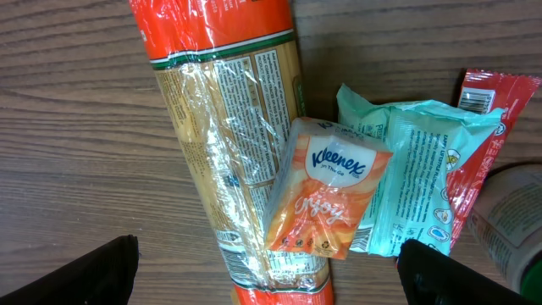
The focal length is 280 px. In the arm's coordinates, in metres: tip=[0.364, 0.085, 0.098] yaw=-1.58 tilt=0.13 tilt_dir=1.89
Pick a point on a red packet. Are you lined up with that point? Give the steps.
Red packet: pixel (494, 90)
Spot straight below the gripper: (282, 172)
Offset right in the picture ≈ 0.111 m
Offset up in the picture ≈ 0.037 m
Picture right, in the arm's axes = (cos(yaw), sin(yaw)) = (cos(-1.58), sin(-1.58)) = (-0.009, -1.000)
Picture up, in the arm's axes = (-sin(yaw), cos(yaw)) = (1.000, -0.009)
Move = offset right × picture right + offset up × picture up = 0.111 × (-0.009, -1.000) + 0.037 × (1.000, -0.009) = (0.036, -0.111) m
Target = tip + move = (0.364, 0.085) + (0.036, -0.111) = (0.400, -0.026) m
Length of the move = √(0.036² + (-0.111)²) = 0.117 m
Lined up (within 0.02 m)? 0.117 ≥ 0.02, so no
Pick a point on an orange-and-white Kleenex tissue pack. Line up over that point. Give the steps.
Orange-and-white Kleenex tissue pack: pixel (335, 159)
Spot straight below the gripper: (282, 172)
Offset right in the picture ≈ 0.026 m
Offset up in the picture ≈ 0.009 m
Picture right, in the arm's axes = (cos(yaw), sin(yaw)) = (cos(-1.58), sin(-1.58)) = (-0.009, -1.000)
Picture up, in the arm's axes = (-sin(yaw), cos(yaw)) = (1.000, -0.009)
Move = offset right × picture right + offset up × picture up = 0.026 × (-0.009, -1.000) + 0.009 × (1.000, -0.009) = (0.009, -0.026) m
Target = tip + move = (0.364, 0.085) + (0.009, -0.026) = (0.373, 0.059) m
Length of the move = √(0.009² + (-0.026)²) = 0.028 m
Lined up before the move (within 0.02 m)? 0.028 ≥ 0.02, so no
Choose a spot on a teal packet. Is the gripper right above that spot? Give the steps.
Teal packet: pixel (432, 132)
Spot straight below the gripper: (282, 172)
Offset right in the picture ≈ 0.075 m
Offset up in the picture ≈ 0.020 m
Picture right, in the arm's axes = (cos(yaw), sin(yaw)) = (cos(-1.58), sin(-1.58)) = (-0.009, -1.000)
Picture up, in the arm's axes = (-sin(yaw), cos(yaw)) = (1.000, -0.009)
Move = offset right × picture right + offset up × picture up = 0.075 × (-0.009, -1.000) + 0.020 × (1.000, -0.009) = (0.019, -0.075) m
Target = tip + move = (0.364, 0.085) + (0.019, -0.075) = (0.383, 0.010) m
Length of the move = √(0.019² + (-0.075)²) = 0.077 m
Lined up (within 0.02 m)? 0.077 ≥ 0.02, so no
